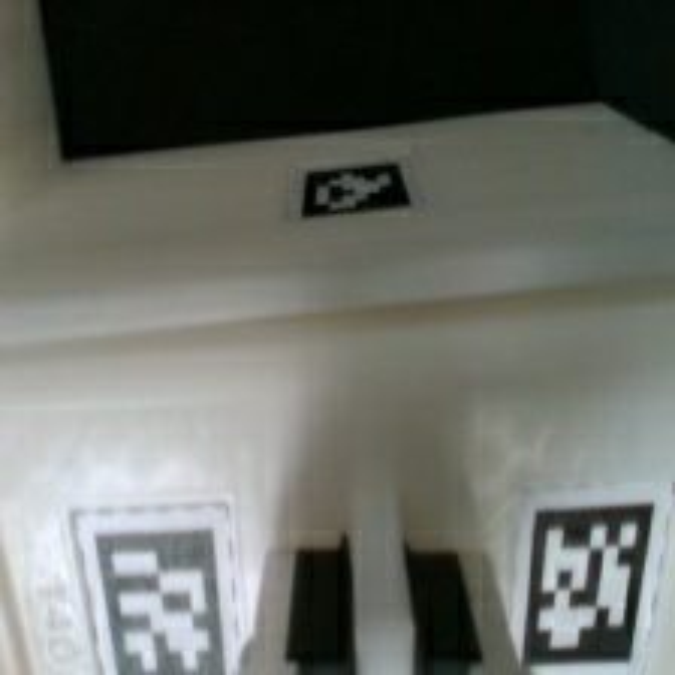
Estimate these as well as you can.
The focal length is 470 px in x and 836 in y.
For this image, determine the depth of the spot at pixel (465, 131). Measure in cm. Leave out the unit.
11.4
More than 5 centimeters between the camera and the spot at pixel (351, 73)? Return a boolean.
True
Is the separation between the spot at pixel (76, 194) and the camera under 17 centimeters? Return a boolean.
True
